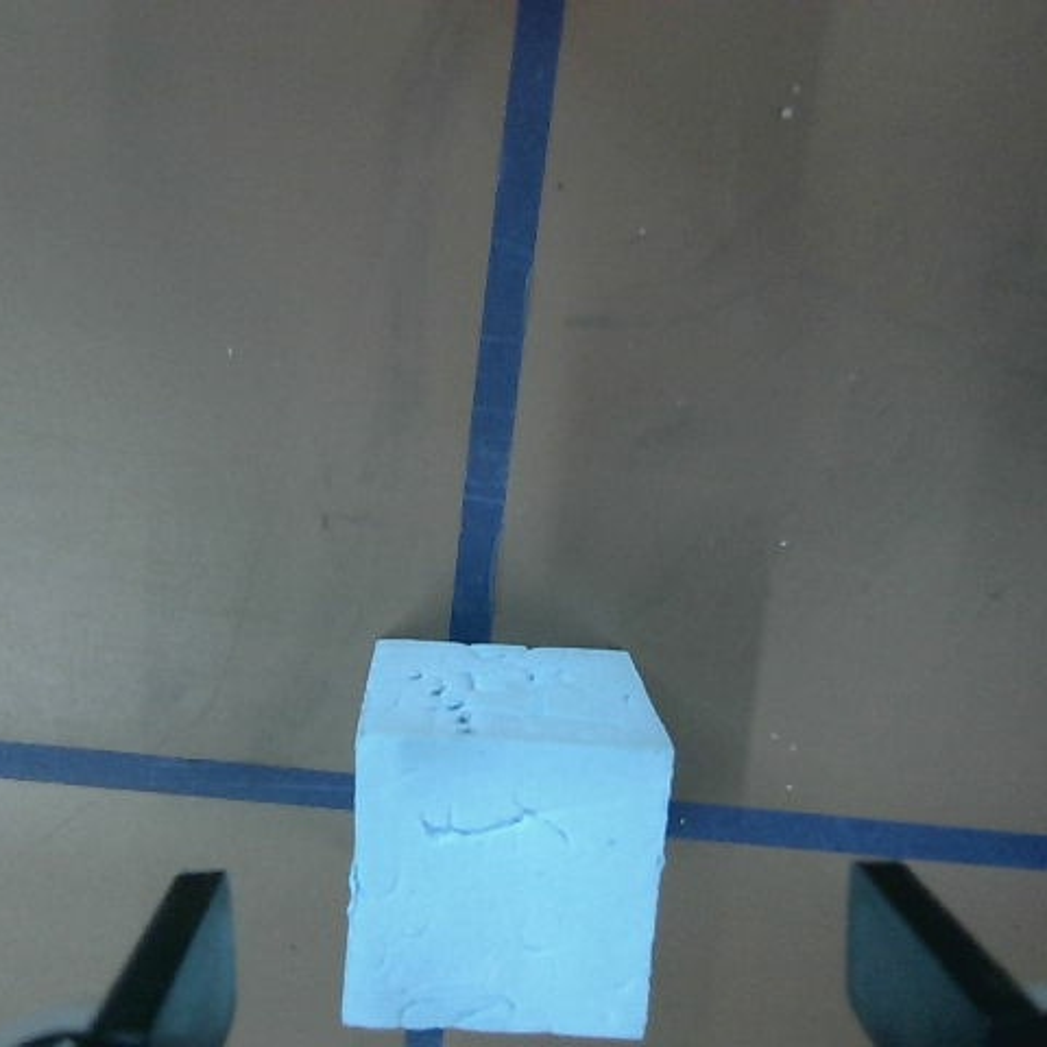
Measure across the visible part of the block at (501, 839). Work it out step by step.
True span ≈ 5.7 cm
Edges: (356, 832), (661, 848)
Span in pixels = √((661 − 356)² + (848 − 832)²) = 305 px
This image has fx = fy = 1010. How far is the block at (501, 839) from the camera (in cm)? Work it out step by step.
Distance from the camera = focal length × true span ÷ span in pixels = 1010 × 5.7 ÷ 305 = 18.9 cm
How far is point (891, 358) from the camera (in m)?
0.228
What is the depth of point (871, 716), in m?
0.246
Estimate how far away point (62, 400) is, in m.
0.229
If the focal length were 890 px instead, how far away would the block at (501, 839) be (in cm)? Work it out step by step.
Distance from the camera = focal length × true span ÷ span in pixels = 890 × 5.7 ÷ 305 = 16.6 cm
